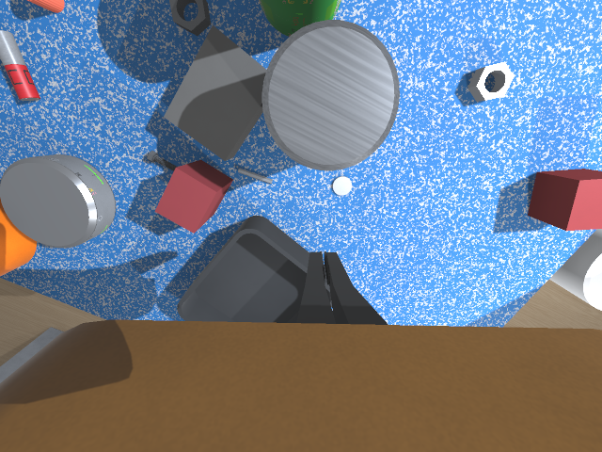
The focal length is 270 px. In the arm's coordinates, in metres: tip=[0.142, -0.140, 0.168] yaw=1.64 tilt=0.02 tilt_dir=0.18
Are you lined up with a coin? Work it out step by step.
Coin: pixel (341, 185)
Where the gripper would land: (314, 194)
Offset right in the image ≈ 0.027 m
Offset up in the image ≈ 0.009 m
Image right, in the arm's axes = (cos(yaw), sin(yaw)) = (cos(1.64), sin(1.64)) = (-0.069, 0.998)
Image up, in the arm's axes = (-sin(yaw), cos(yaw)) = (-0.998, -0.069)
Move = offset right · image right + offset up · image up = 0.027 · (-0.069, 0.998) + 0.009 · (-0.998, -0.069) = (-0.011, 0.026) m
Target = tip + move = (0.142, -0.140) + (-0.011, 0.026) = (0.131, -0.114) m
Distance to move = √((-0.011)² + 0.026²) = 0.028 m
Lined up (within 0.02 m)? 0.028 ≥ 0.02, so no
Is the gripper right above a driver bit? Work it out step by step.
Driver bit: pixel (255, 175)
Where the gripper would land: (314, 194)
Offset right in the image ≈ -0.057 m
Offset up in the image ≈ 0.019 m
Image right, in the arm's axes = (cos(yaw), sin(yaw)) = (cos(1.64), sin(1.64)) = (-0.069, 0.998)
Image up, in the arm's axes = (-sin(yaw), cos(yaw)) = (-0.998, -0.069)
Move = offset right · image right + offset up · image up = -0.057 · (-0.069, 0.998) + 0.019 · (-0.998, -0.069) = (-0.015, -0.058) m
Target = tip + move = (0.142, -0.140) + (-0.015, -0.058) = (0.127, -0.198) m
Distance to move = √((-0.015)² + (-0.058)²) = 0.060 m
Lined up (within 0.02 m)? 0.060 ≥ 0.02, so no
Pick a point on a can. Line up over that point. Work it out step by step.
Can: pixel (330, 95)
Where the gripper would land: (314, 194)
Offset right in the image ≈ 0.003 m
Offset up in the image ≈ 0.079 m
Image right, in the arm's axes = (cos(yaw), sin(yaw)) = (cos(1.64), sin(1.64)) = (-0.069, 0.998)
Image up, in the arm's axes = (-sin(yaw), cos(yaw)) = (-0.998, -0.069)
Move = offset right · image right + offset up · image up = 0.003 · (-0.069, 0.998) + 0.079 · (-0.998, -0.069) = (-0.079, -0.002) m
Target = tip + move = (0.142, -0.140) + (-0.079, -0.002) = (0.063, -0.142) m
Distance to move = √((-0.079)² + (-0.002)²) = 0.079 m
Lined up before the move (within 0.02 m)? 0.079 ≥ 0.02, so no
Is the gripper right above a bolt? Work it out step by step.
Bolt: pixel (160, 160)
Where the gripper would land: (314, 194)
Offset right in the image ≈ -0.145 m
Offset up in the image ≈ 0.032 m
Image right, in the arm's axes = (cos(yaw), sin(yaw)) = (cos(1.64), sin(1.64)) = (-0.069, 0.998)
Image up, in the arm's axes = (-sin(yaw), cos(yaw)) = (-0.998, -0.069)
Move = offset right · image right + offset up · image up = -0.145 · (-0.069, 0.998) + 0.032 · (-0.998, -0.069) = (-0.022, -0.147) m
Target = tip + move = (0.142, -0.140) + (-0.022, -0.147) = (0.120, -0.287) m
Distance to move = √((-0.022)² + (-0.147)²) = 0.149 m
Lined up (within 0.02 m)? 0.149 ≥ 0.02, so no
